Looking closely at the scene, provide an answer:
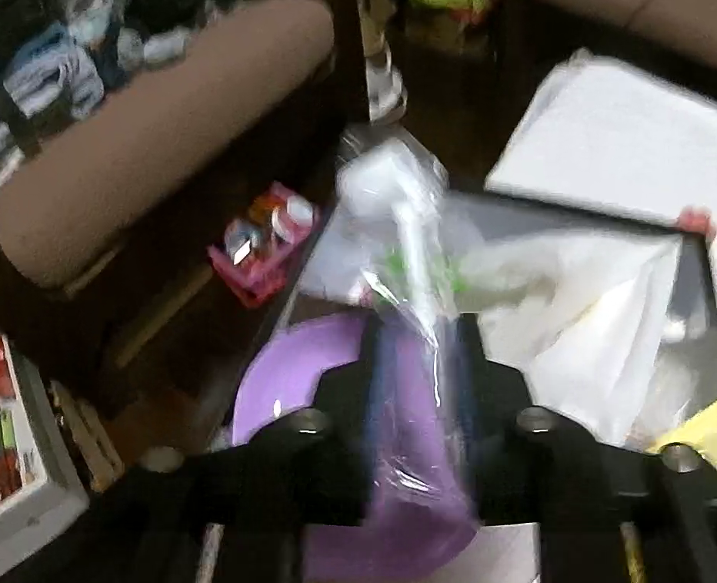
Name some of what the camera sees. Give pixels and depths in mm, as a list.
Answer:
- brown sofa (153, 145): 626 mm
- pink basket (261, 246): 894 mm
- dark container (691, 269): 279 mm

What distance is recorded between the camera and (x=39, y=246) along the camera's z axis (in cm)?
54.6

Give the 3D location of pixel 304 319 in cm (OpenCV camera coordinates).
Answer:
(-3.4, 1.8, 30.1)

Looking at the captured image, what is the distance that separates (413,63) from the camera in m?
1.39

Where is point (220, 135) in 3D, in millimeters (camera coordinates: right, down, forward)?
(-226, -239, 709)

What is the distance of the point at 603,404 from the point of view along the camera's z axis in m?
0.18

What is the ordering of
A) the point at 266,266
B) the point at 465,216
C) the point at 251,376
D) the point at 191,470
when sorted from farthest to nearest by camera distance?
the point at 266,266 > the point at 465,216 > the point at 251,376 > the point at 191,470

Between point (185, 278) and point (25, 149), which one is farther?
point (185, 278)

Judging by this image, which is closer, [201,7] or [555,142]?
[555,142]

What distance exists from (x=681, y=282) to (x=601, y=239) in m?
0.12

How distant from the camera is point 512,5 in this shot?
1.08m

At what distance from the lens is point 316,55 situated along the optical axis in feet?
2.65

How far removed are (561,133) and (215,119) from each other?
51.1 cm

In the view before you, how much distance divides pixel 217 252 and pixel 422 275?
0.82m

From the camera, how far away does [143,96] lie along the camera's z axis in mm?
632

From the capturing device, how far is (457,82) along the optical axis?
51.75 inches

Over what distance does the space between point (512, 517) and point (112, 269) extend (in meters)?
0.73

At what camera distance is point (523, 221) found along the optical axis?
0.34 m
